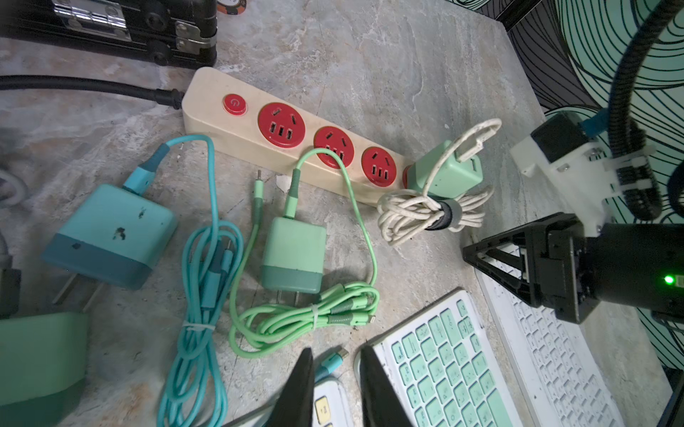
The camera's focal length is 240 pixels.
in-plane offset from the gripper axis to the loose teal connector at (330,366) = left: 0.5 centimetres, down: 8.1 centimetres
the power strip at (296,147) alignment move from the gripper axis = left: 3.2 centimetres, up: 4.9 centimetres
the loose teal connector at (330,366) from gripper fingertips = 9.4 centimetres
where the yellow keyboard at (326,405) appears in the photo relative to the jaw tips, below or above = below
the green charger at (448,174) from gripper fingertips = 14.7 centimetres
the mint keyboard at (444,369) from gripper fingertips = 17.4 centimetres
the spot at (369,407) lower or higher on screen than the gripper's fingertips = lower
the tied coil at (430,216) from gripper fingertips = 11.8 centimetres
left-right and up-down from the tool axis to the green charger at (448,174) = right: 8.5 centimetres, up: 3.3 centimetres
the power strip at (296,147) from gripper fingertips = 14.3 centimetres
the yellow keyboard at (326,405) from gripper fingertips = 10.6 centimetres
